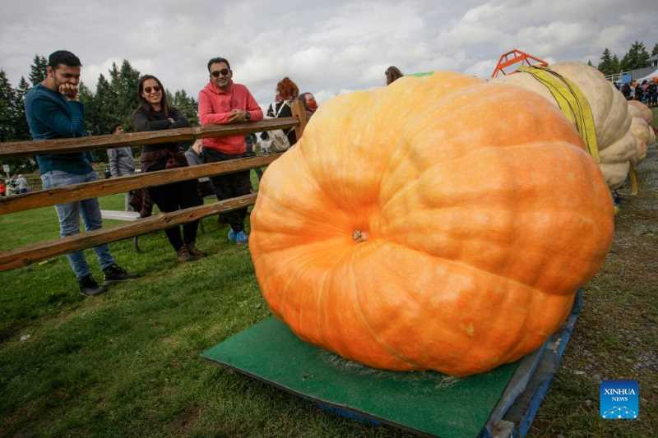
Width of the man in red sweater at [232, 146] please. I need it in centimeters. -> 57 cm
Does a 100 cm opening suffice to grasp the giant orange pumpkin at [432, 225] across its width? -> nope
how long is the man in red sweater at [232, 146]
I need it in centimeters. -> 174 cm
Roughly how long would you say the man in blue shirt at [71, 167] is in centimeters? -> 174 cm
